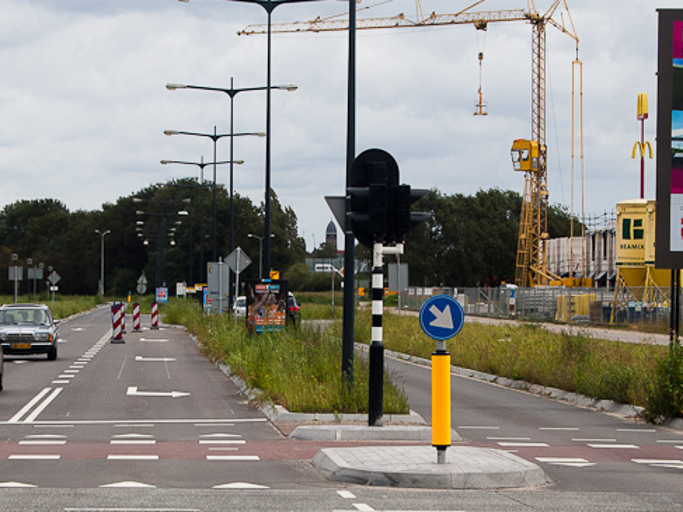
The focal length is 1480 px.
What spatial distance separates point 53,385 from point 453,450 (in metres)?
16.4

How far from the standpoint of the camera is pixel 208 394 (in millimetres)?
28049

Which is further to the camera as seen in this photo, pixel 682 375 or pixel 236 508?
pixel 682 375

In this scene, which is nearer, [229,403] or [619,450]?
[619,450]

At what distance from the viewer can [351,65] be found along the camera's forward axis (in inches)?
908

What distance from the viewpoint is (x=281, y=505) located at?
39.6ft

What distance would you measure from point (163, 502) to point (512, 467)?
3788 mm

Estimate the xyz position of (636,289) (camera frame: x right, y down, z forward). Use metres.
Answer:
(13.24, 1.53, 66.97)

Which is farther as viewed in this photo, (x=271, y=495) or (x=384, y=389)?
(x=384, y=389)

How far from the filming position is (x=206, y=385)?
1232 inches

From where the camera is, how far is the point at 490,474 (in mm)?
13920

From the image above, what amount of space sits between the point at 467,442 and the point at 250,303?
24677 mm

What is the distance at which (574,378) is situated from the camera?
2848cm

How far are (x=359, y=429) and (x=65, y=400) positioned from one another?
8900 millimetres

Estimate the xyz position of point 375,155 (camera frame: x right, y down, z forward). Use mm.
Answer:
(393, -1180, 17509)

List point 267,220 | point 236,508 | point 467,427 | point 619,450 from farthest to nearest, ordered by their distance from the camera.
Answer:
point 267,220 → point 467,427 → point 619,450 → point 236,508

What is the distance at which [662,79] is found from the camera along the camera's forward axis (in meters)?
26.7

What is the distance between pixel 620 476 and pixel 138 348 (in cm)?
3803

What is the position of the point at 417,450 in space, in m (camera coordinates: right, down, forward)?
(0.82, 2.10, 15.94)

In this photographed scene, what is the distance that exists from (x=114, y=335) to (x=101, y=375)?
22508 mm

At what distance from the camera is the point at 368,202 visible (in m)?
17.3

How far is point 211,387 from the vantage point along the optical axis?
30.3 m

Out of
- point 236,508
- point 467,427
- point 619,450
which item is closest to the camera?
point 236,508
